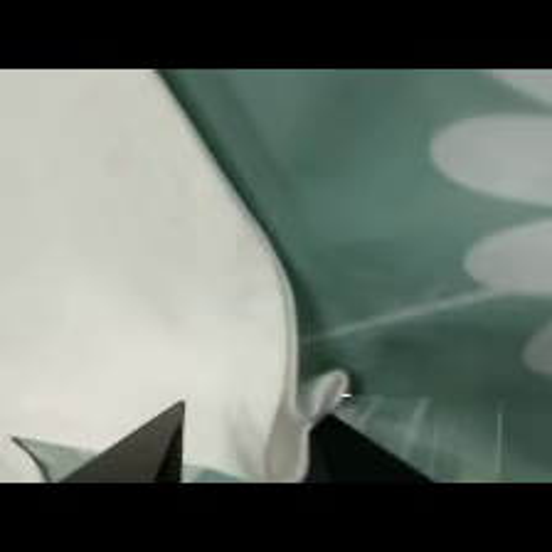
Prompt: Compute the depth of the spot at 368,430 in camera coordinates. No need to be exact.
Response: 19 centimeters

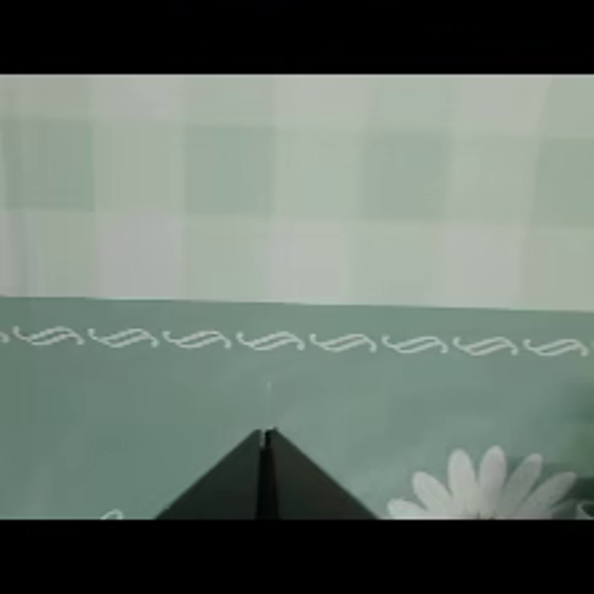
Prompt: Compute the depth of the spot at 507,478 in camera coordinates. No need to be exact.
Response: 33 centimeters

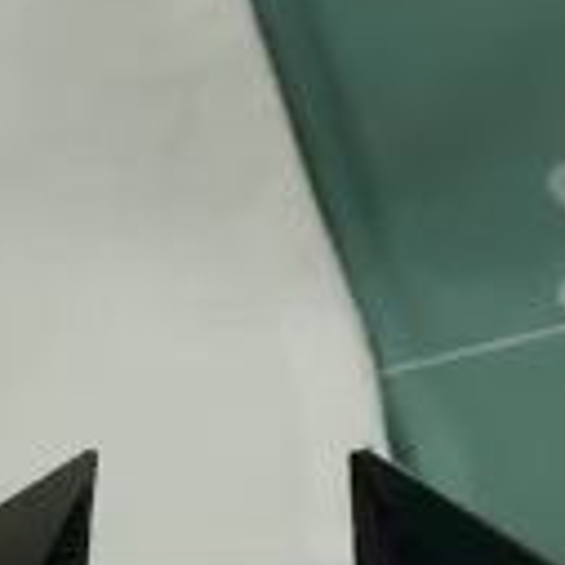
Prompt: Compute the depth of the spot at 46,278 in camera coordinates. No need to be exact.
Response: 25 centimeters

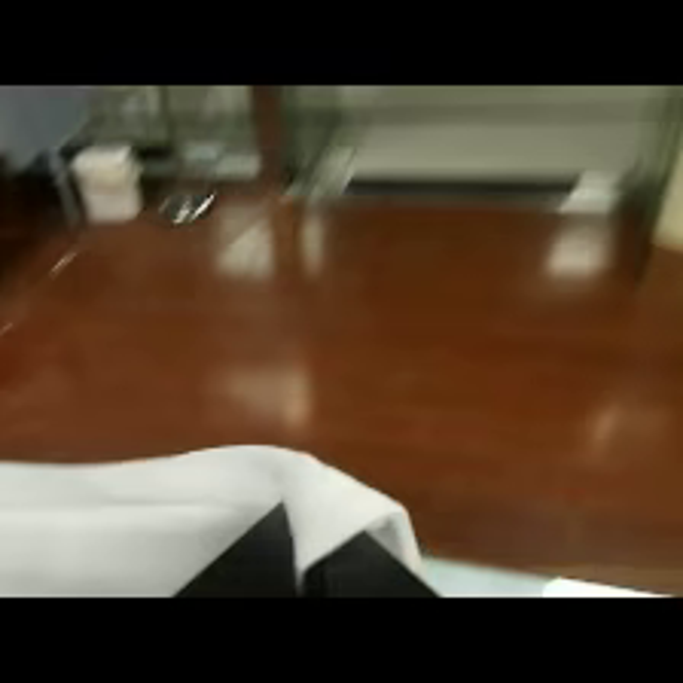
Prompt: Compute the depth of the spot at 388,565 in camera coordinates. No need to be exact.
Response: 15 centimeters

